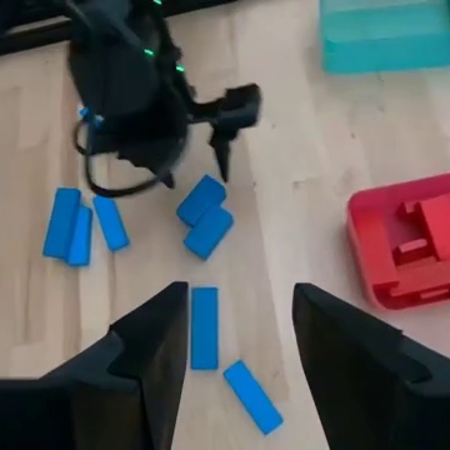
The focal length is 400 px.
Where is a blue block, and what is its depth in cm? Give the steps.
Location: (258, 404)
Opposite edges: (231, 367), (274, 428)
Span in the image = sqrt((274 - 231)^2 + (428 - 367)^2) = 75 px
Physical span ≈ 7.3 cm
Depth = focal length * physical span / span in the image = 400 * 7.3 / 75 = 38.9 cm
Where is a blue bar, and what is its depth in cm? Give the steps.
Location: (69, 195)
Opposite edges: (54, 256), (69, 188)
Span in the image = sqrt((69 - 54)^2 + (256 - 188)^2) = 70 px
Physical span ≈ 9.1 cm
Depth = focal length * physical span / span in the image = 400 * 9.1 / 70 = 52.0 cm
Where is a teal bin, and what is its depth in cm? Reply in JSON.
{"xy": [419, 23], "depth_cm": 54.1}
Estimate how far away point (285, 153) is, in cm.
51.7
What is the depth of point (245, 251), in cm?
48.6
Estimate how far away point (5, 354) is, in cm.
49.7
